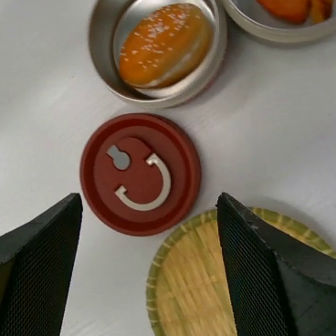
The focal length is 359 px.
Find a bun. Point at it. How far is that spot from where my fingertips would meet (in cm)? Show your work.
Where the fingertips would meet: at (147, 200), depth ≈ 14.9 cm
Bun: at (163, 44), depth ≈ 27.3 cm
Ahead = object depth - fingertip depth = 27.3 - 14.9 = 12.4 cm
Right of the fingertips ≈ 1.0 cm
Down from the fingertips ≈ -10.2 cm
Straight-line distance = √(ahead² + right² + down²) = √(12.4² + 1.0² + (-10.2)²) = 16.1 cm
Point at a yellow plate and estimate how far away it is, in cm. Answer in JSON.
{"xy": [192, 295], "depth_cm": 32.8}
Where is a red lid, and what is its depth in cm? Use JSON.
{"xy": [140, 172], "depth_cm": 32.9}
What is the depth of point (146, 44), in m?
0.276
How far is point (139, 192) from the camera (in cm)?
33.1
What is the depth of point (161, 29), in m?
0.272
